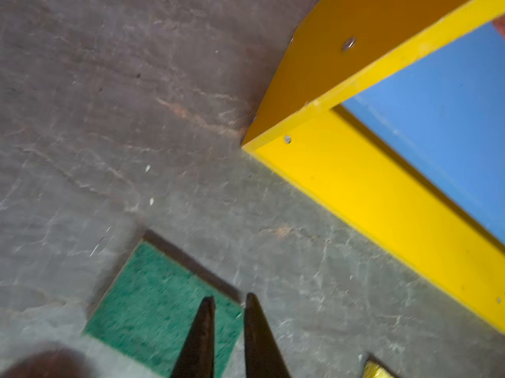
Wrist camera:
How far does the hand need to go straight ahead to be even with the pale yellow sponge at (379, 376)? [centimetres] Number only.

9.0

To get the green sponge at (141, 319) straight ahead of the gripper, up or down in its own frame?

down

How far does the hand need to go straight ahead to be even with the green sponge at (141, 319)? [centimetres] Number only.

7.0

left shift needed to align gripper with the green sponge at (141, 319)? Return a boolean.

True

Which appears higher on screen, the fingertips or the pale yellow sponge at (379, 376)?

The fingertips

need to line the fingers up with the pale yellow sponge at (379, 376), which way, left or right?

right

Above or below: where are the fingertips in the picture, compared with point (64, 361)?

Above

